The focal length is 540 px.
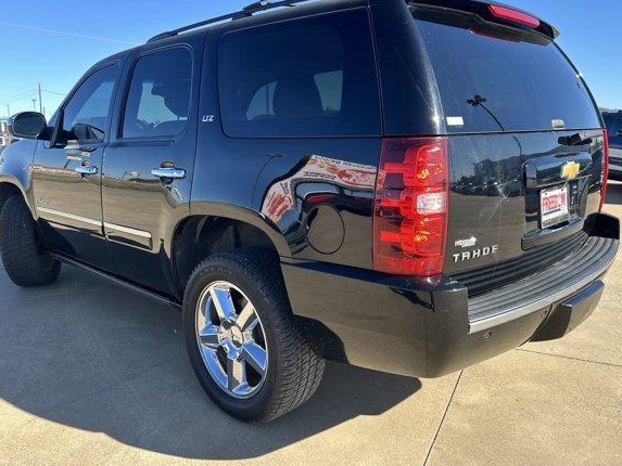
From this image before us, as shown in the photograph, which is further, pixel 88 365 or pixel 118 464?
pixel 88 365

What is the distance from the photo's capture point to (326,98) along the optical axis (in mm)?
2223

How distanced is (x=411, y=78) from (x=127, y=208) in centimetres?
197

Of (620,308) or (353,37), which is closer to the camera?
(353,37)

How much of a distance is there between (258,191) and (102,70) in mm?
2074

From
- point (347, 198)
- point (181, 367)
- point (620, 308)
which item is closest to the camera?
point (347, 198)

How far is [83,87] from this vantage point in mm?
3942

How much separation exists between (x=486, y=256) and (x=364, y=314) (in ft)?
1.80

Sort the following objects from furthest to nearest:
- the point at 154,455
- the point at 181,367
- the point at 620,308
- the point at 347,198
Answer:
the point at 620,308, the point at 181,367, the point at 154,455, the point at 347,198

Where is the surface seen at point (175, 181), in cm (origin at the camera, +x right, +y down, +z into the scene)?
(-71, -27, 281)

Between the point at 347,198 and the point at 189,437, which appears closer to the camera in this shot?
the point at 347,198

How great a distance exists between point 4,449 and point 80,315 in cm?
169

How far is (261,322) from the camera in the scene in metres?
2.41

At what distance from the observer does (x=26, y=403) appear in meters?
2.83

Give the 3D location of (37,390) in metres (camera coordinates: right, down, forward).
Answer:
(-1.50, 0.86, 2.96)

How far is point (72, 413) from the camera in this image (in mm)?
2730

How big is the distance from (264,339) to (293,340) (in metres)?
0.21

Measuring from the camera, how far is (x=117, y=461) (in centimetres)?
236

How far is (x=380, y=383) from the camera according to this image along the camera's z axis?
3038 millimetres

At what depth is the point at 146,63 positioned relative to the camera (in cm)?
330

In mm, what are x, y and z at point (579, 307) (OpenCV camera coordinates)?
(1219, 338, 2469)

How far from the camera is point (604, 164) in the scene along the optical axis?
9.85 feet

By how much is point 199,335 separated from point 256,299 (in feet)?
1.91
